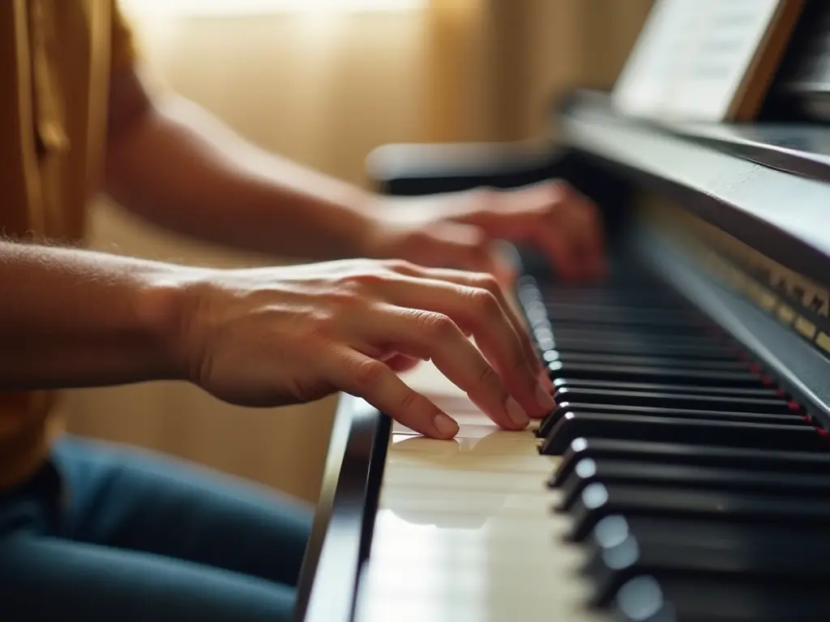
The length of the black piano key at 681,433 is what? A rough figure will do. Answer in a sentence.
My estimate is 9cm.
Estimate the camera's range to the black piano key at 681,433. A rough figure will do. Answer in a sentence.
It's about 45cm away.
